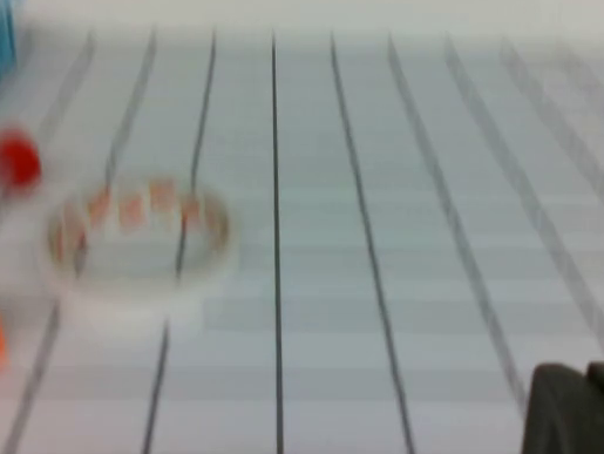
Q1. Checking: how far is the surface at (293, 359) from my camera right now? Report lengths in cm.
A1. Maybe 30.2 centimeters.

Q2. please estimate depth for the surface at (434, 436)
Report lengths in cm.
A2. Close to 27.4 centimeters.

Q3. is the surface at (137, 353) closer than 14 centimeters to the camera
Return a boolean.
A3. false

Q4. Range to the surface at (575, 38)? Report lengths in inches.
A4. 24.0 inches from the camera.

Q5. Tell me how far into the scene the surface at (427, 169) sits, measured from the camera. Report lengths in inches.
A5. 17.3 inches from the camera.

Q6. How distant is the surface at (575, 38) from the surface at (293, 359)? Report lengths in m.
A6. My estimate is 0.445 meters.

